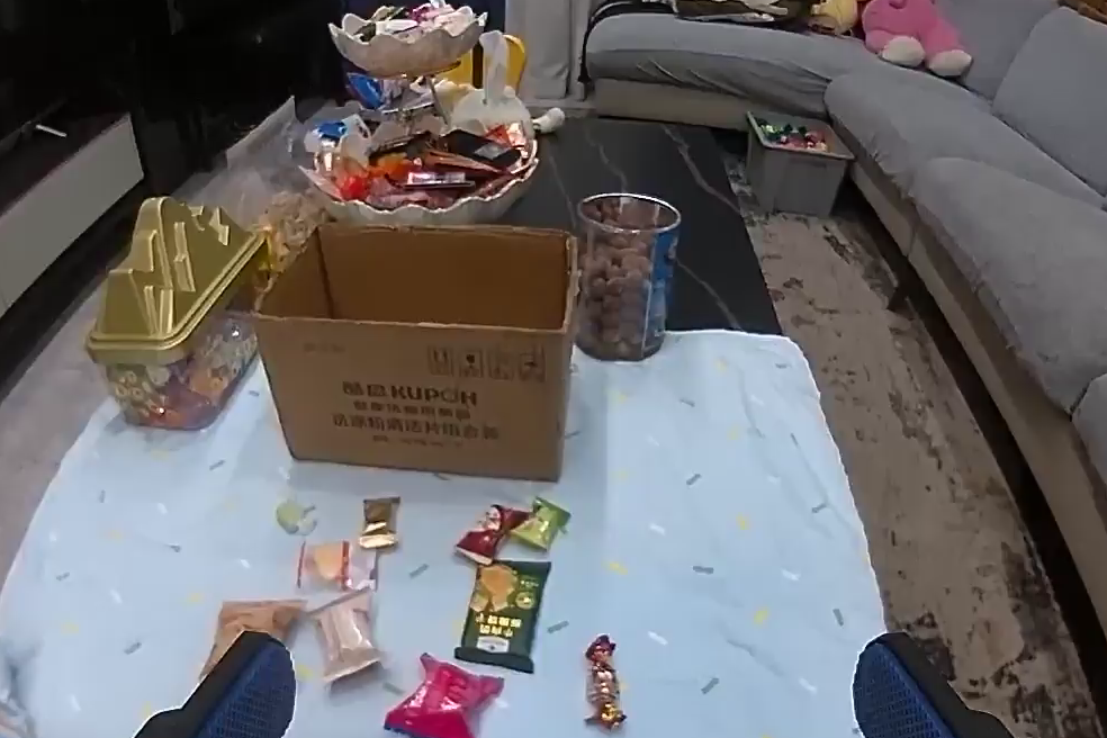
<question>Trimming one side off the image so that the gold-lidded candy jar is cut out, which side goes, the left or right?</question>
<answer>left</answer>
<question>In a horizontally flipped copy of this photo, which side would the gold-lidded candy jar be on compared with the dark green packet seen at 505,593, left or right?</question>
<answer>right</answer>
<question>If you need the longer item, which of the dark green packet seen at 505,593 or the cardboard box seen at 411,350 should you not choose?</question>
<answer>the dark green packet</answer>
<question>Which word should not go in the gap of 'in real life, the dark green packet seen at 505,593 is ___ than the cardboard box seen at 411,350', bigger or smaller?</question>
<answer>bigger</answer>
